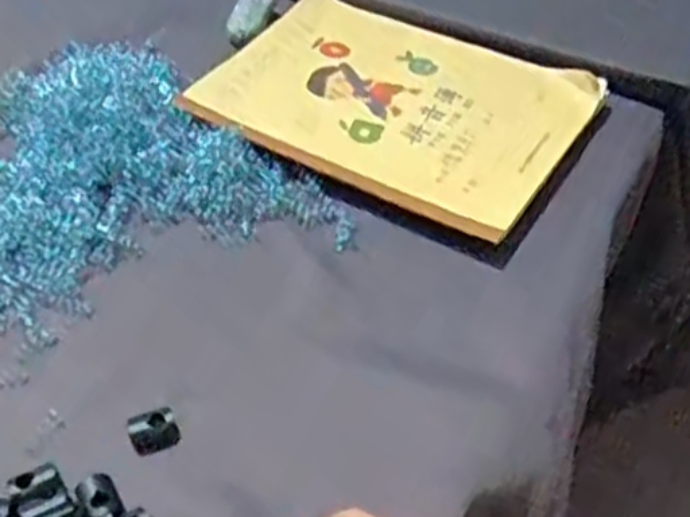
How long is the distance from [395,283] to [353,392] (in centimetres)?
6.2

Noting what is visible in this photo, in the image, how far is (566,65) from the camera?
54.1cm

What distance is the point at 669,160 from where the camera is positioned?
60.4cm

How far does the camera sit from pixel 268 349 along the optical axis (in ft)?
1.443

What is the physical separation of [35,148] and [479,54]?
264mm

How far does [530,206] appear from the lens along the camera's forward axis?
478 millimetres

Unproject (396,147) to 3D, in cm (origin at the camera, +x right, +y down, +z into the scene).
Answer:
(2.9, -6.2, 51.6)

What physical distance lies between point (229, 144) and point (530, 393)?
0.714 feet

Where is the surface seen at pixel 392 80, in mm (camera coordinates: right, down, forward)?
(29, -108, 556)

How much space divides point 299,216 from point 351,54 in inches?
5.40

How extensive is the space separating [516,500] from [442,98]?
0.239m

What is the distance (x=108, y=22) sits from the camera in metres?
0.678

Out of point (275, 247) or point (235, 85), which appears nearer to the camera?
point (275, 247)

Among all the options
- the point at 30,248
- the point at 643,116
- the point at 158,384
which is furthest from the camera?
the point at 643,116

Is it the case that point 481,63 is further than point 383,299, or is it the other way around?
point 481,63

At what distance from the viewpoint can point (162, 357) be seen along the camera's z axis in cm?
43.8

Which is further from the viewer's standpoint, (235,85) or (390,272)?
(235,85)

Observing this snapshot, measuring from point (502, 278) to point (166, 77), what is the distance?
0.245 meters

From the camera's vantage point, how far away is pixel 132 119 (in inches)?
20.72

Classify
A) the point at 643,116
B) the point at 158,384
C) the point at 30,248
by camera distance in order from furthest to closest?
the point at 643,116 → the point at 30,248 → the point at 158,384

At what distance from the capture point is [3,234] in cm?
48.5

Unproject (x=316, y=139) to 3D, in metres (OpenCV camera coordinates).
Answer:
(-0.016, -0.067, 0.520)

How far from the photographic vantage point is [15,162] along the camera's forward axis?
20.24 inches
